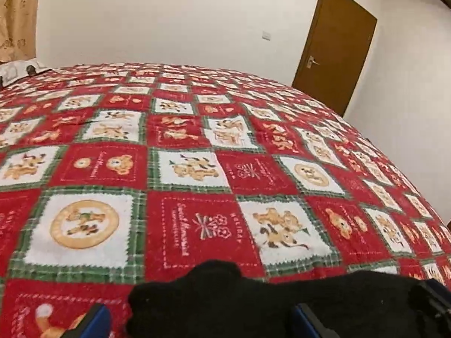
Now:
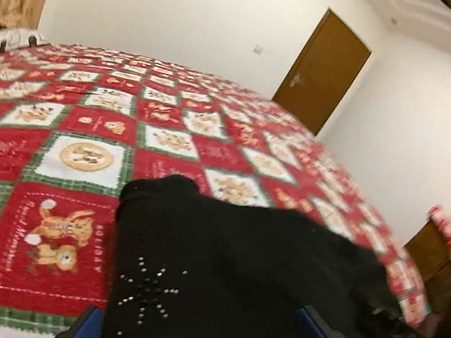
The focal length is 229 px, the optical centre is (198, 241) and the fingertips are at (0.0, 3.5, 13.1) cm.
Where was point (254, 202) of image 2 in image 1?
[305, 237]
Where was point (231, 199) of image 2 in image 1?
[277, 240]
